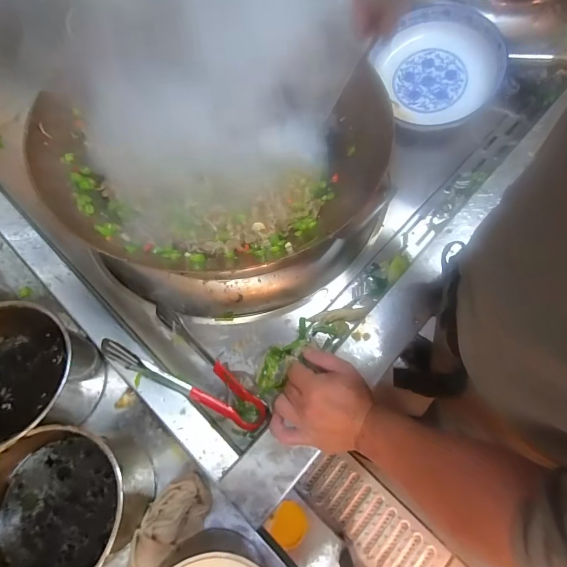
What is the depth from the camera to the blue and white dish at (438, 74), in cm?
68.1
